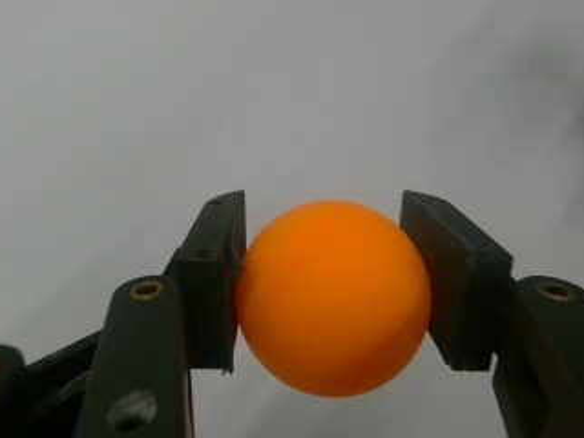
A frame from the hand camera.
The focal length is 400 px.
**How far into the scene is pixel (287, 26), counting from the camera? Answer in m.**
About 0.264 m from the camera.

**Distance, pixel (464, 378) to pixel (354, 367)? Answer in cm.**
My estimate is 11.1 cm.

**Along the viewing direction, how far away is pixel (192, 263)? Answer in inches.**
Close to 3.0 in.

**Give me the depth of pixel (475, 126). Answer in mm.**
Close to 239 mm.

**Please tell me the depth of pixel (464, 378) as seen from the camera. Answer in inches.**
It's 6.5 in away.

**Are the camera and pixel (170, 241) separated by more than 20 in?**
nope

